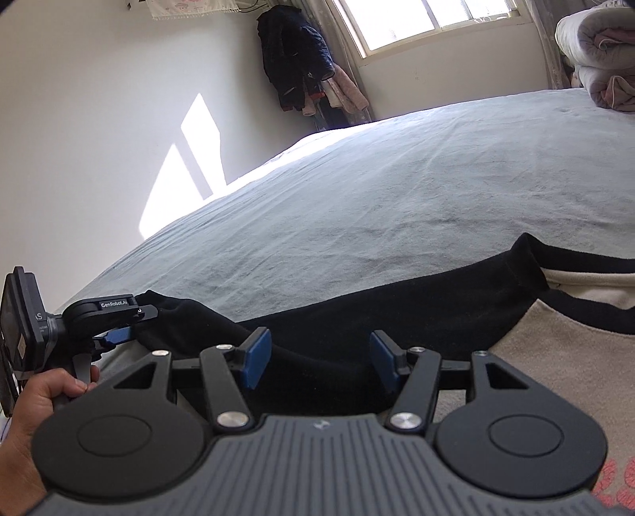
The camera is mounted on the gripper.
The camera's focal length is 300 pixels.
Straight-line distance, the garment at column 356, row 317 to the sweatshirt at column 563, row 357: 0.128 m.
The distance separating point column 460, row 52 and point column 500, row 292 is roughly 2.277 m.
The sweatshirt at column 563, row 357 appears at a camera distance of 0.100 m.
